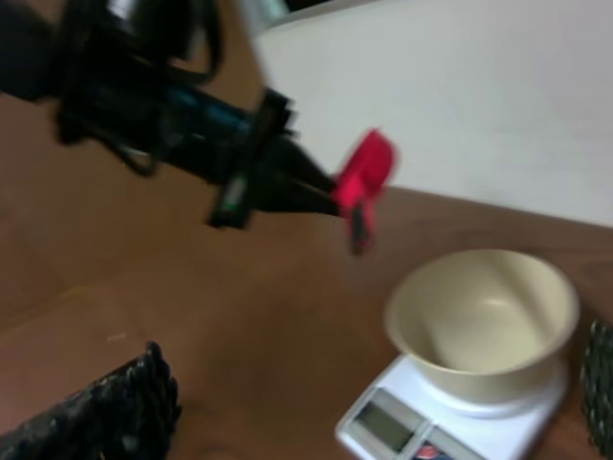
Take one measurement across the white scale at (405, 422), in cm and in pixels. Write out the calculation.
Real span ≈ 19.7 cm
Opposite edges: (351, 408), (556, 408)
Span in pixels = 556 − 351 = 205 px
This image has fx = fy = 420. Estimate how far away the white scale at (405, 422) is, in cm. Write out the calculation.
Distance from the camera = focal length × real span / span in pixels = 420 × 19.7 / 205 = 40.4 cm
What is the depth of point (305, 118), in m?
1.018
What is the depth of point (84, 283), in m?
0.862
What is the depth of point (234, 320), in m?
0.640
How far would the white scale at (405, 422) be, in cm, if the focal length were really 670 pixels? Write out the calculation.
Distance from the camera = focal length × real span / span in pixels = 670 × 19.7 / 205 = 64.4 cm
